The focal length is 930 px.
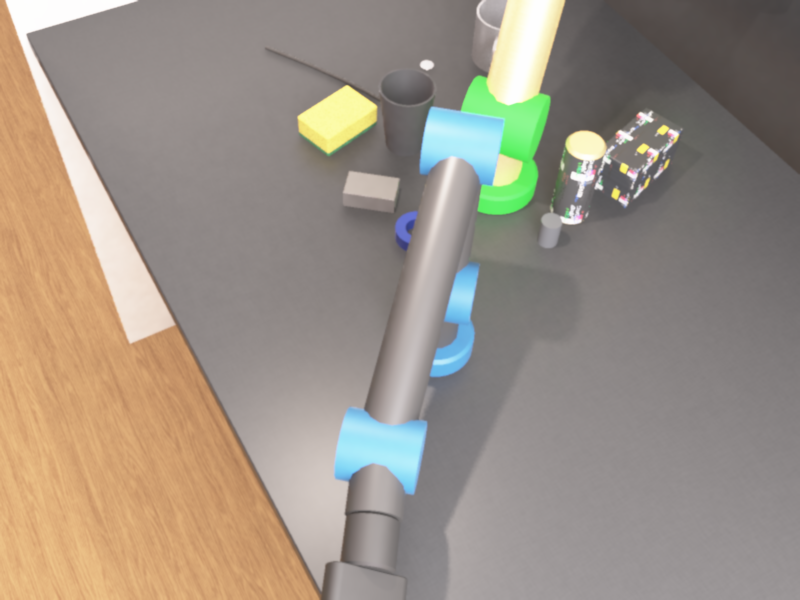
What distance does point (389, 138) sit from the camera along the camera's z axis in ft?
4.457

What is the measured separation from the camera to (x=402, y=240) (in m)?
1.257

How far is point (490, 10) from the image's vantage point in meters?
1.495

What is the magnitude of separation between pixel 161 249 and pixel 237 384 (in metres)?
0.245

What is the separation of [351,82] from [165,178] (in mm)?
336

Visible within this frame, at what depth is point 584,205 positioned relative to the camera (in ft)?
4.189

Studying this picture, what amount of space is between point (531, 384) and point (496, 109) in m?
0.359

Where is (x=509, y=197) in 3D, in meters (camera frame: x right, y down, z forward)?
(0.152, -0.143, 1.289)

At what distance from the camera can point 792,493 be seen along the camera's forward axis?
107.1cm

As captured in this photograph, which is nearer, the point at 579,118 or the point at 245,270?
the point at 245,270

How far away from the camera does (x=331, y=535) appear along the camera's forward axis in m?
1.022

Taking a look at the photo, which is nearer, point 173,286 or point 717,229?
point 173,286

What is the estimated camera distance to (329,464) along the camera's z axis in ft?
3.523

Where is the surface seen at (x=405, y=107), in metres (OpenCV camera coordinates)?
(0.008, -0.267, 1.286)

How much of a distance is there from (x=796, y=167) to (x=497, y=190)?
60.0 centimetres

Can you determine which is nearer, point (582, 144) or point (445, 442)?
point (445, 442)

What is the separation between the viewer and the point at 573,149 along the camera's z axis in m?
1.207

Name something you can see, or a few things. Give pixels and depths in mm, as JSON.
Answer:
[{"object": "cylinder", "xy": [549, 230], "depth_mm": 1251}, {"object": "box", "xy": [371, 192], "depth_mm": 1294}]
